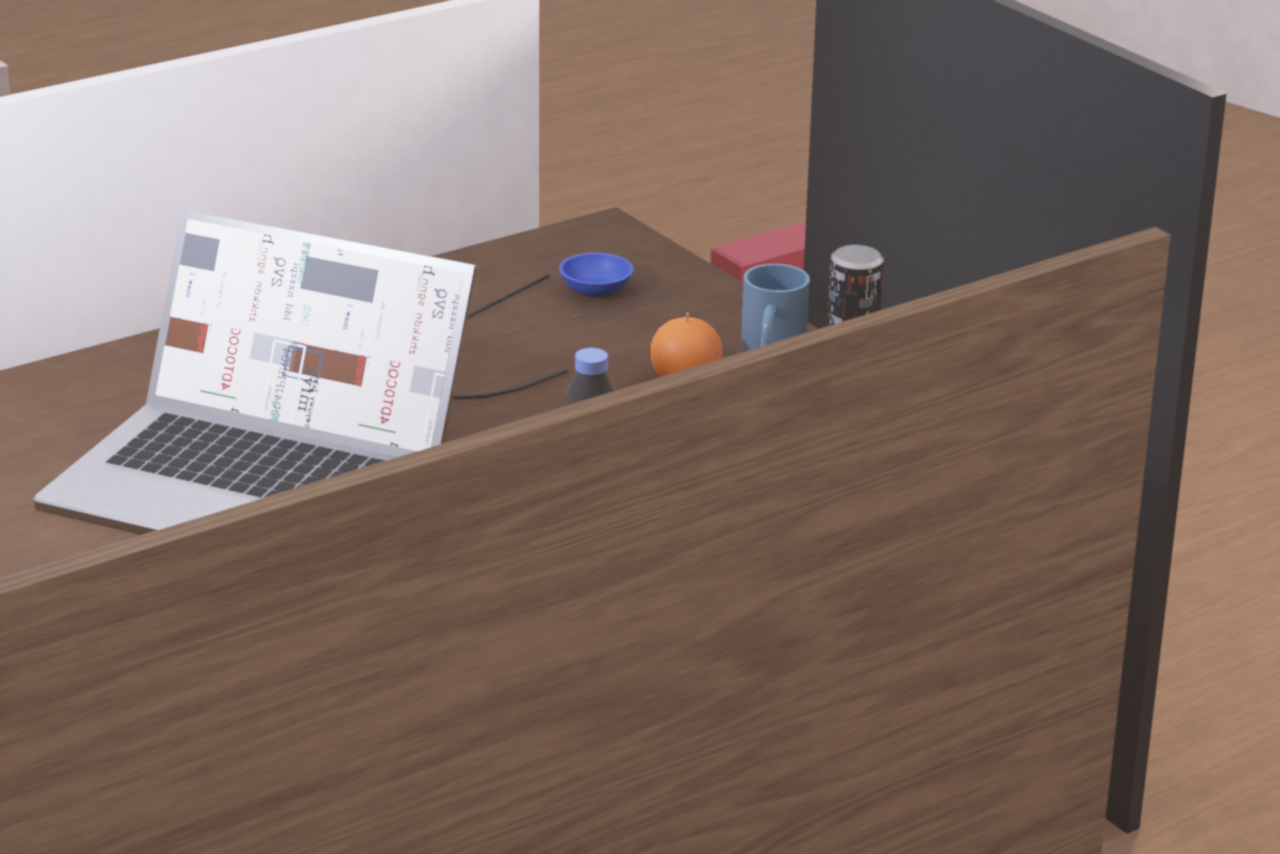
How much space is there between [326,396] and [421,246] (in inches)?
25.87

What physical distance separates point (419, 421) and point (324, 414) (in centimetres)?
10.1

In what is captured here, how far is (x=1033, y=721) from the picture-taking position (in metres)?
2.83

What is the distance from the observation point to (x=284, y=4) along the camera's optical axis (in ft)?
18.96

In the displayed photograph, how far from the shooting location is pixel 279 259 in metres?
2.89

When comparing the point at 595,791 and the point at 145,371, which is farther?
the point at 145,371

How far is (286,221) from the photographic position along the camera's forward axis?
3.37m

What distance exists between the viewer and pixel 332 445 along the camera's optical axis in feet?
9.38

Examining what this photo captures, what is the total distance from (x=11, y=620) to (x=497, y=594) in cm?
42.3

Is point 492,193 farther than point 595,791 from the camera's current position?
Yes

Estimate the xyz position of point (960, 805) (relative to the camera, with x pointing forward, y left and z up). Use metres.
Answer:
(2.814, -0.306, -0.361)

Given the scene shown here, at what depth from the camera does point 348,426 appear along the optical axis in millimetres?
2858

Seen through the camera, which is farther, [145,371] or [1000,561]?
[145,371]

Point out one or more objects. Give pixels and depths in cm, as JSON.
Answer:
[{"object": "bowl", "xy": [596, 273], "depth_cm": 322.6}]

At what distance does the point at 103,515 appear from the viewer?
2733mm

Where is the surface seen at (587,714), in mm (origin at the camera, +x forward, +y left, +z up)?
(2470, 44, -241)

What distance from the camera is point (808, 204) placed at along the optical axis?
11.782ft

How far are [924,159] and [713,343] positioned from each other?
0.52 metres
